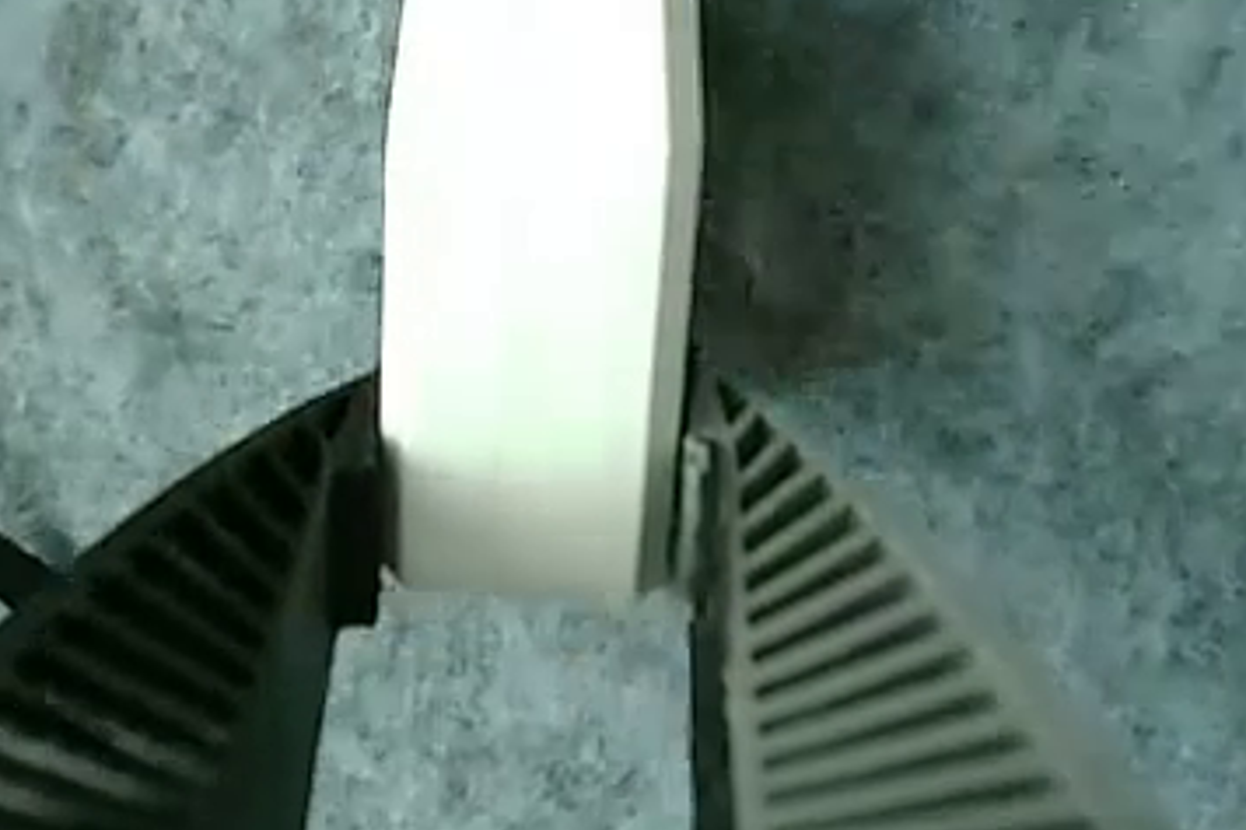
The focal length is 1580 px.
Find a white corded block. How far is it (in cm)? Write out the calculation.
Pixel: (540, 204)
Opposite edges: (388, 189), (699, 200)
Apparent span = sqrt((699 - 388)**2 + (200 - 189)**2) = 311 px
Actual span ~ 2.3 cm
Distance = focal length * actual span / apparent span = 1580 * 2.3 / 311 = 11.7 cm
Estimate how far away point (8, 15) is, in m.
0.145
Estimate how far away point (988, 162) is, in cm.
13.6
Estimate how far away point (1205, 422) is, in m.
0.140
